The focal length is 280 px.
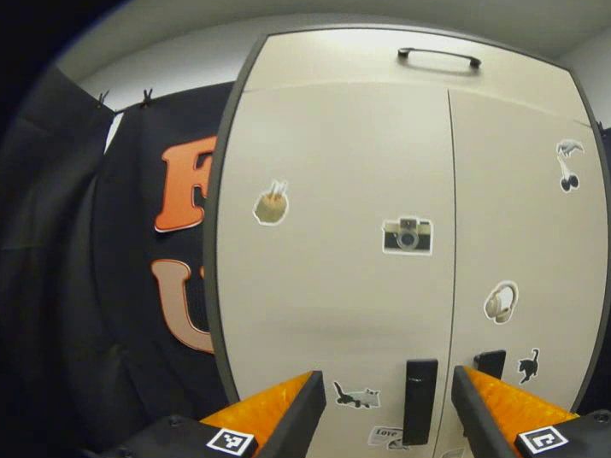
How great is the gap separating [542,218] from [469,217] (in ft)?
0.328

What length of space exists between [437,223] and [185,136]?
0.862 meters

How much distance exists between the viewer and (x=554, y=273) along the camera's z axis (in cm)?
21.7

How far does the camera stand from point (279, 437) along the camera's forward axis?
0.075 meters

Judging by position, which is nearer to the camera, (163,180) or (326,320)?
(326,320)

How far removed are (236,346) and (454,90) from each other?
1.440 feet

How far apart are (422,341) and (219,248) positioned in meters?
0.250

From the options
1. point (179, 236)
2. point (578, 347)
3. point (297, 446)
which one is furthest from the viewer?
point (179, 236)

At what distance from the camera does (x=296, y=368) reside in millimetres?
271

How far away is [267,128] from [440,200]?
21.6 cm

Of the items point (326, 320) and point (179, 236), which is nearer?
point (326, 320)

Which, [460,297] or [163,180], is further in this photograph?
[163,180]

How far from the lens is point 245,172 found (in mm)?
301

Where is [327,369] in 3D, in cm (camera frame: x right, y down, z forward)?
(1.4, 17.3, 26.4)

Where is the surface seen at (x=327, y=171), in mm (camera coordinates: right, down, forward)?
(21, -69, 283)

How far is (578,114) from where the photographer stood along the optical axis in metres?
0.222

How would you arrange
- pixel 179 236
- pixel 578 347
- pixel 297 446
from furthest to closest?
pixel 179 236
pixel 578 347
pixel 297 446

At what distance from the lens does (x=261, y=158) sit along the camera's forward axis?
0.982 ft

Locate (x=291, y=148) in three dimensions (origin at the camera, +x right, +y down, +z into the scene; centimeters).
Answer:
(-1.9, -10.1, 29.4)

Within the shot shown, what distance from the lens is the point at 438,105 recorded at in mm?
267

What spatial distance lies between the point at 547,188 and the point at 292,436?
0.364 meters

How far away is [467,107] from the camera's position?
259 millimetres

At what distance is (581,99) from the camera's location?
0.220 m
